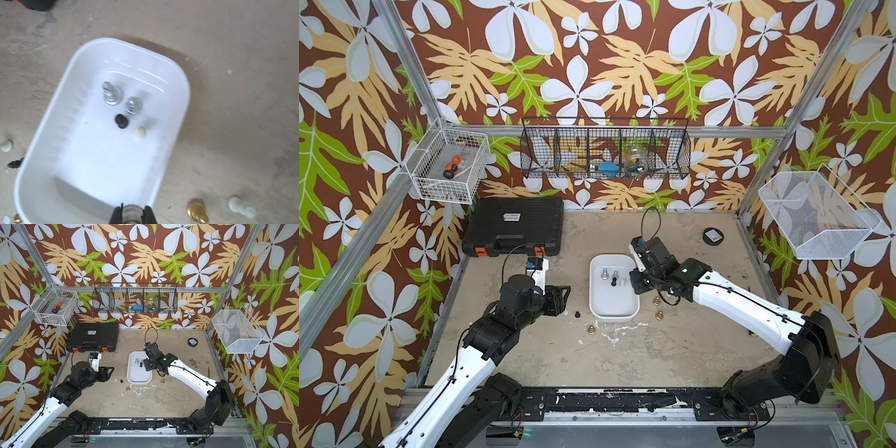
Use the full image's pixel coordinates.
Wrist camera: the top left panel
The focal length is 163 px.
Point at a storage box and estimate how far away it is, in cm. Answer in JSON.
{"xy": [45, 139], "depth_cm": 21.7}
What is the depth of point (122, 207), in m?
0.10
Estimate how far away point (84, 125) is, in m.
0.27
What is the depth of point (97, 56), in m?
0.24
